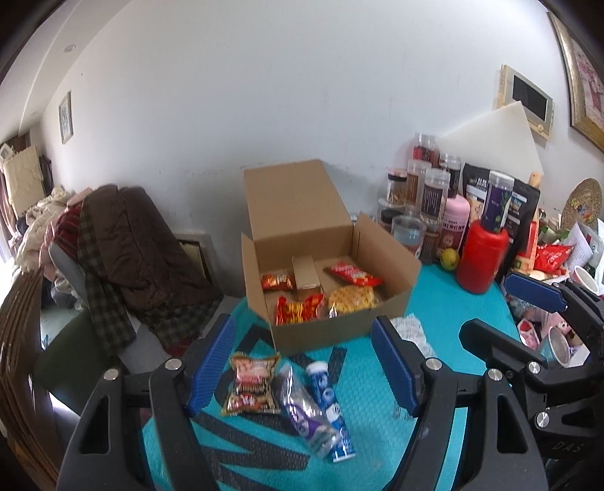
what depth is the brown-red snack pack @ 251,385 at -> Roughly 267 mm
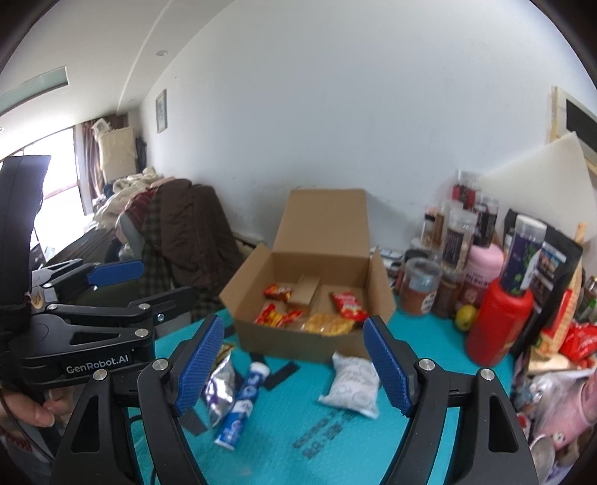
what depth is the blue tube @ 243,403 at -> Roughly 265 mm
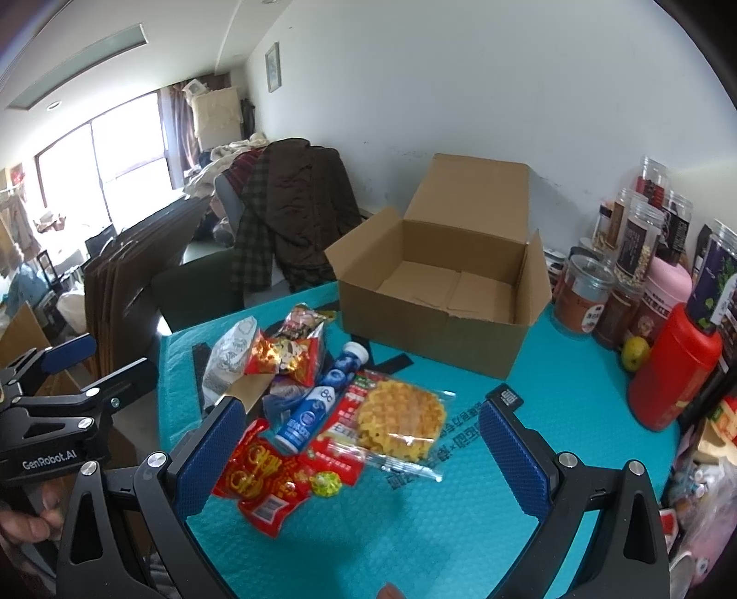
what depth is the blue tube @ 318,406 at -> Roughly 274 mm
